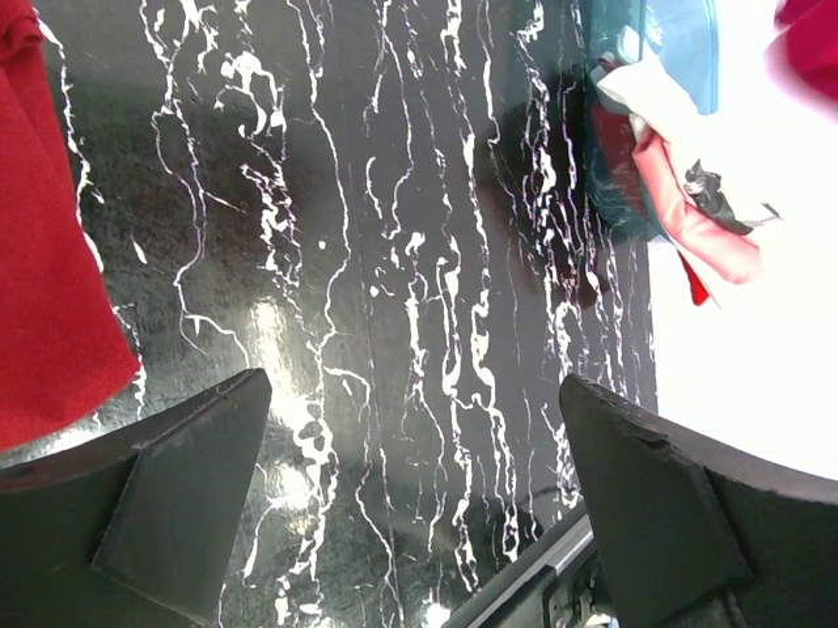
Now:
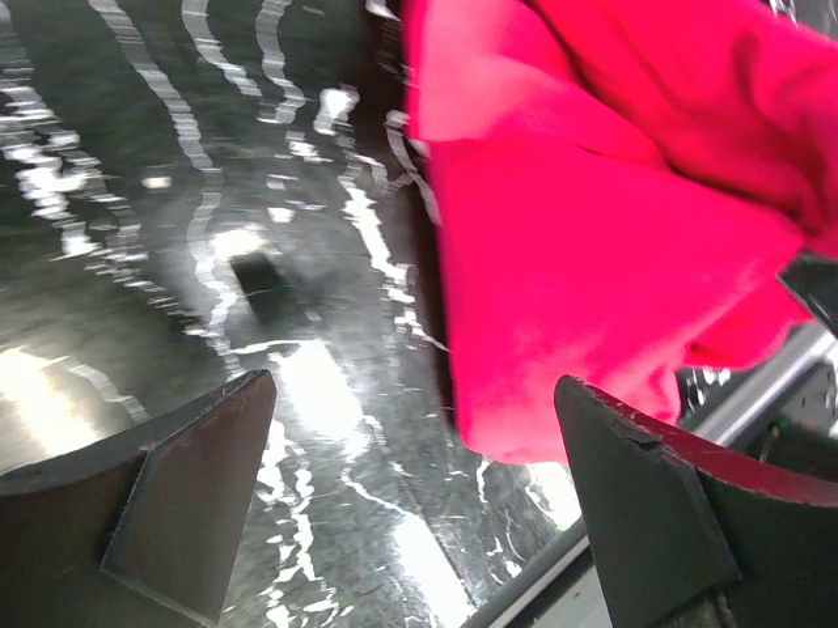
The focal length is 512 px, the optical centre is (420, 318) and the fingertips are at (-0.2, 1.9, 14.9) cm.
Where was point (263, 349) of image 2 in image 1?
[338, 375]
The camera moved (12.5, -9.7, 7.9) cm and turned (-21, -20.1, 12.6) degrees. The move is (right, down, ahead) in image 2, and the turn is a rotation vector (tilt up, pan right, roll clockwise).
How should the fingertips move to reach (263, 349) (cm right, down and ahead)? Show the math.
Same point in image 1: (338, 375)
Lens distortion: small
With the camera's turn undone = (338, 375) rotated by (21, 20.1, -12.6) degrees = (514, 180)
Disparity in x = 514 - 263 = 251 px
Pixels from centre = 514 - 420 = 94 px
Depth = (focal length * move right - pixels from centre * move ahead) / disparity = (512 * 12.5 - 94 * 7.9) / 251 = (6400 - 742.6) / 251 = 5657.4 / 251 = 22.5 cm
Right of the camera = (x - centre x) * depth / focal length = (263 - 420) * 22.5 / 512 = -6.9 cm
Down from the camera = (y - centre y) * depth / focal length = (349 - 318) * 22.5 / 512 = 1.4 cm
Offset = (right, down, depth) - fingertips = (-6.9, 1.4, 22.5) - (-0.2, 1.9, 14.9) = (-6.7, -0.5, 7.6) cm
Between the fingers? no
